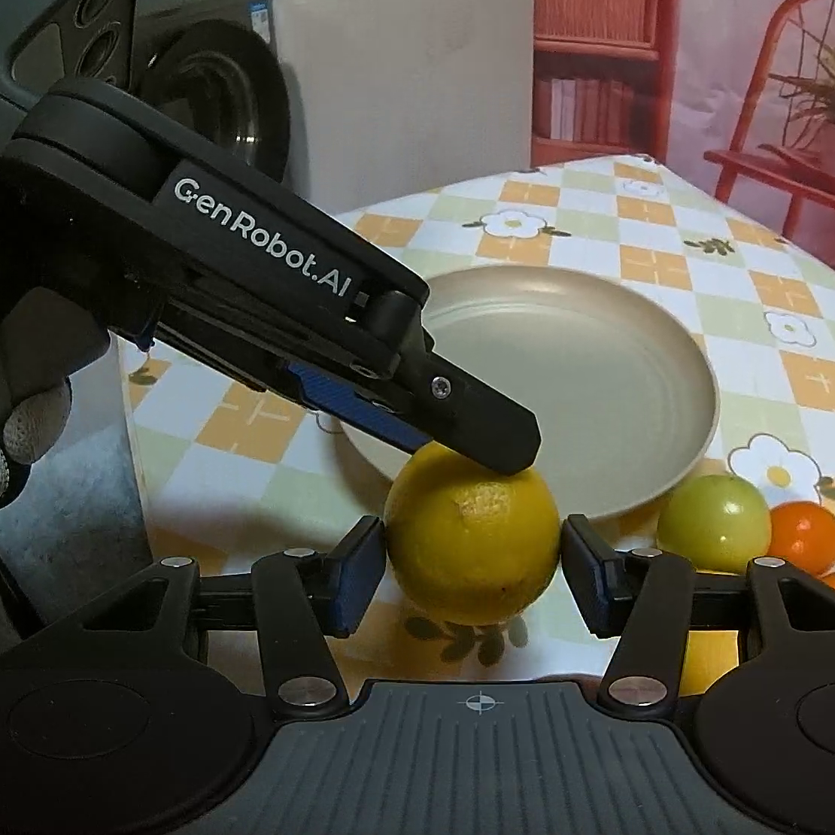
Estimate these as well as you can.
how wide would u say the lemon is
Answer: It measures about 47 millimetres.
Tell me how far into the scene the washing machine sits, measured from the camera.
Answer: Its depth is about 967 millimetres.
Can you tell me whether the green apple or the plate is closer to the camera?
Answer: The green apple, I think.
